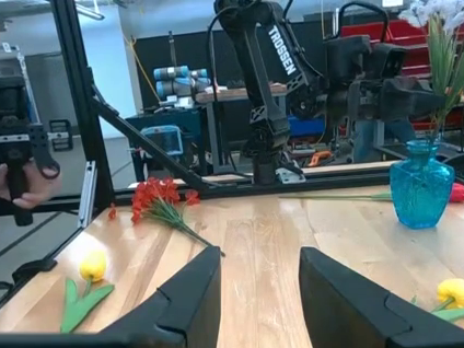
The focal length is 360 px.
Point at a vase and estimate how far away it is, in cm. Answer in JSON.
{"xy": [421, 178], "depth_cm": 50.6}
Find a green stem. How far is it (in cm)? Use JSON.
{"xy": [449, 301], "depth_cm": 35.6}
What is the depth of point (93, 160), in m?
0.752
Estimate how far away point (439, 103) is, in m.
0.468
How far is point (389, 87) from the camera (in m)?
0.491
